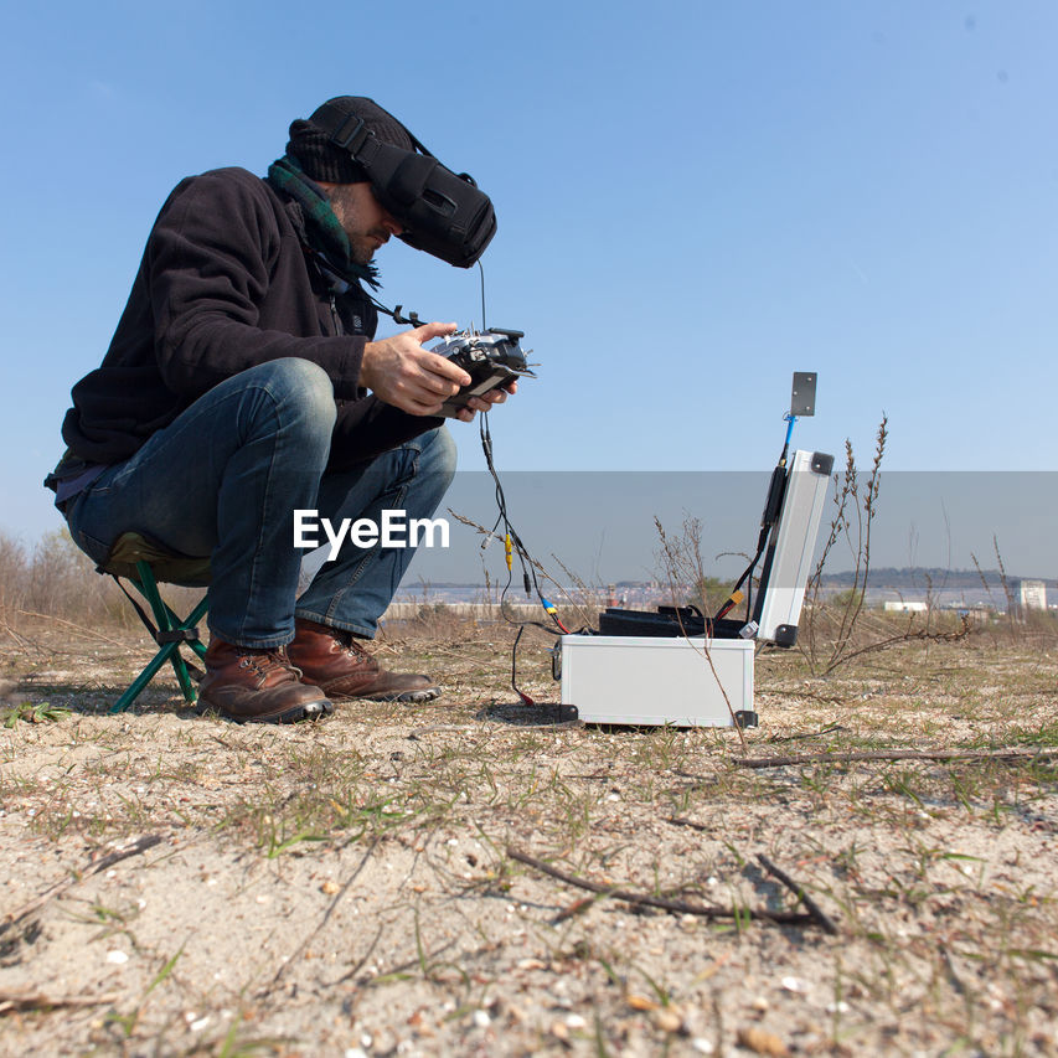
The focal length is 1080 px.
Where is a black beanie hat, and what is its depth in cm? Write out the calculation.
Position in the image: (333, 154)
Endpoints: (290, 156), (397, 120)
Size in pixels = √((397 − 290)² + (156 − 120)²) = 113 px
Real size ≈ 20.3 cm
Depth = focal length × real size ÷ size in pixels = 1080 × 20.3 ÷ 113 = 194.0 cm
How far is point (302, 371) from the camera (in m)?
1.700
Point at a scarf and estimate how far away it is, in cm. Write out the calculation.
Position in the image: (319, 221)
Endpoints: (278, 160), (373, 287)
Size in pixels = √((373 − 278)² + (287 − 160)²) = 159 px
Real size ≈ 28.6 cm
Depth = focal length × real size ÷ size in pixels = 1080 × 28.6 ÷ 159 = 194.3 cm
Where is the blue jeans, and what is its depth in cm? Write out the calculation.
Position in the image: (259, 499)
Endpoints: (81, 493), (437, 509)
Size in pixels = √((437 − 81)² + (509 − 493)²) = 356 px
Real size ≈ 58.2 cm
Depth = focal length × real size ÷ size in pixels = 1080 × 58.2 ÷ 356 = 176.6 cm
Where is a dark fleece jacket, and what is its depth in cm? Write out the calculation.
Position in the image: (228, 324)
Endpoints: (77, 385), (368, 302)
Size in pixels = √((368 − 77)² + (385 − 302)²) = 303 px
Real size ≈ 51.3 cm
Depth = focal length × real size ÷ size in pixels = 1080 × 51.3 ÷ 303 = 182.9 cm
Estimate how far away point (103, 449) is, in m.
1.850
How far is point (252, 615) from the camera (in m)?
1.771
